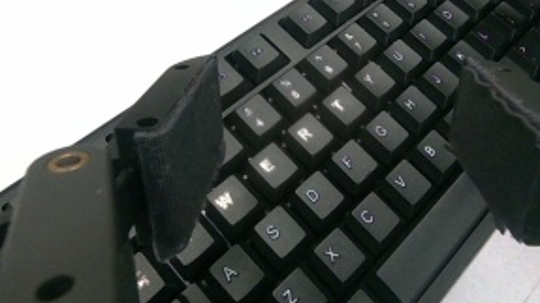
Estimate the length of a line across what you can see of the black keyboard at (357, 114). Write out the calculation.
True size ≈ 12.0 cm
Edges: (247, 32), (486, 212)
Apparent size = √((486 - 247)² + (212 - 32)²) = 299 px
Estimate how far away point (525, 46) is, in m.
0.19
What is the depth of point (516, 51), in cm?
18.8
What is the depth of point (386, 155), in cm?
15.6
